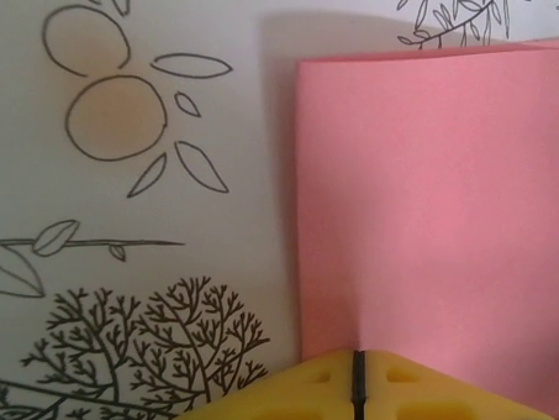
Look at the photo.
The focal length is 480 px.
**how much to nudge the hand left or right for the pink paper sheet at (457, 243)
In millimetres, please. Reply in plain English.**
The lateral move that lines the hand up with the pink paper sheet at (457, 243) is 20 mm right.

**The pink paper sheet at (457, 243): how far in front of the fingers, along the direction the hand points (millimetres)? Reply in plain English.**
The approach-axis offset between the TCP and the pink paper sheet at (457, 243) is 16 mm.

